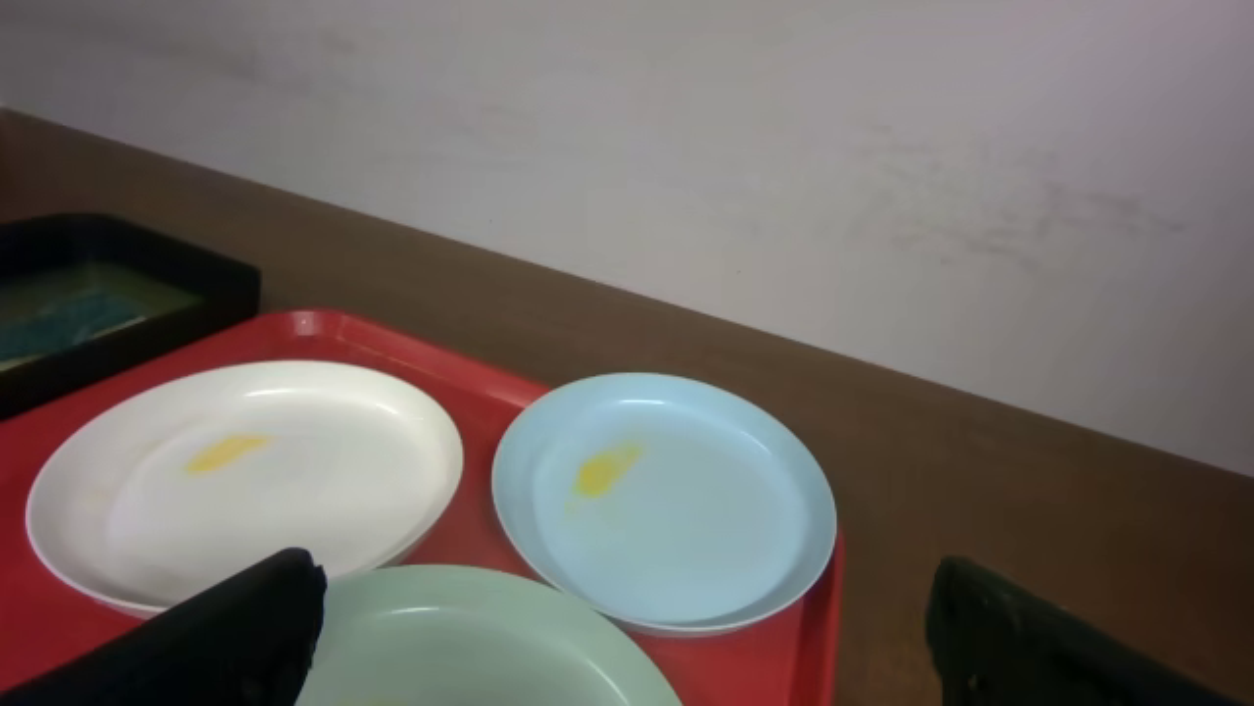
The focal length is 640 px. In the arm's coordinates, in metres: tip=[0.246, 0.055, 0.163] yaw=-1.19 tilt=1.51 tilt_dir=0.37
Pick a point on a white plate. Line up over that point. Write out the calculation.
White plate: pixel (247, 477)
Going straight down, the gripper lands: below the image
Offset right in the image ≈ -0.170 m
Offset up in the image ≈ 0.190 m
Image right, in the arm's axes = (cos(yaw), sin(yaw)) = (cos(-1.19), sin(-1.19)) = (0.372, -0.928)
Image up, in the arm's axes = (-sin(yaw), cos(yaw)) = (0.928, 0.372)
Move = offset right * image right + offset up * image up = -0.170 * (0.372, -0.928) + 0.190 * (0.928, 0.372) = (0.113, 0.228) m
Target = tip + move = (0.246, 0.055) + (0.113, 0.228) = (0.359, 0.283) m
Length of the move = sqrt(0.113^2 + 0.228^2) = 0.254 m
Already lined up (within 0.02 m)? 0.254 >= 0.02, so no
